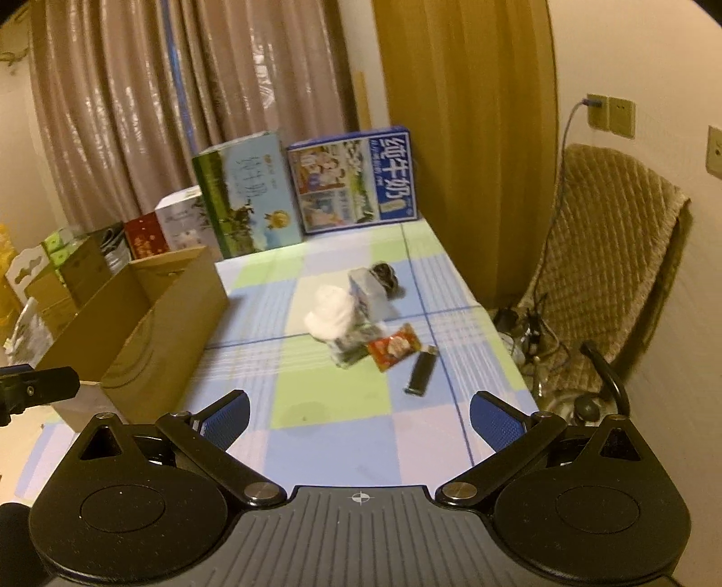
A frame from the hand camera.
Question: Seen from the camera, which is farther off, the small pale blue carton at (368,286) or the quilted tan chair at (608,253)?
Answer: the quilted tan chair

Question: So how far away from us is pixel (79,400) in this picture?
Answer: 31.1 cm

Question: In this picture, how far from the camera is the slim black lighter at (420,372)?
Answer: 41.0 cm

Question: How far from the small pale blue carton at (368,286) is the red snack sachet at (392,348)?
Answer: 10.7 cm

Question: How far is pixel (427,47) from where the picture was taken?
Answer: 61.8 cm

Question: quick q: the crumpled white cloth at (332,312) under 120 cm from the cam? True or false?
Answer: true

Question: what's the real distance the quilted tan chair at (608,253) to the slim black lighter at (420,372)
Answer: 57.1 cm

